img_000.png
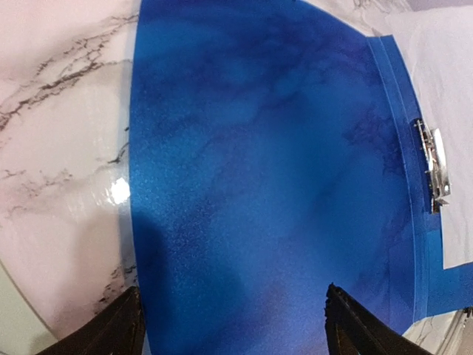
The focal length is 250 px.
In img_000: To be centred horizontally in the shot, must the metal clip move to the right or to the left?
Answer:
left
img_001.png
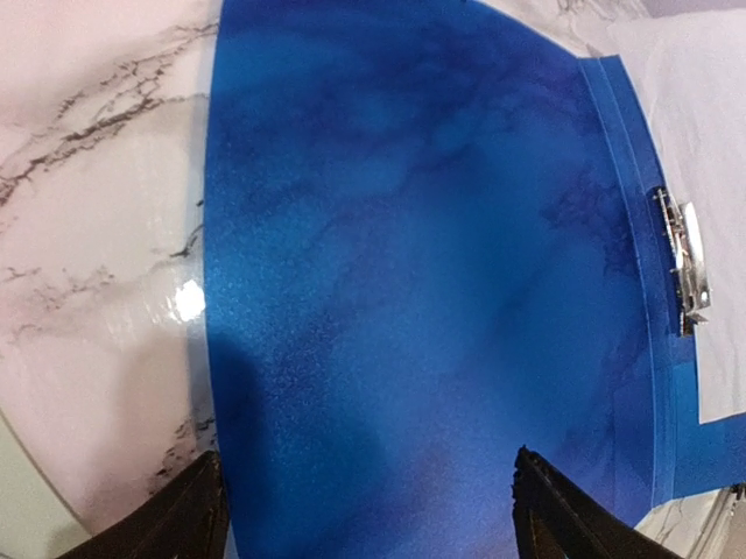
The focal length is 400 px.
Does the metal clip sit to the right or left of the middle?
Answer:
right
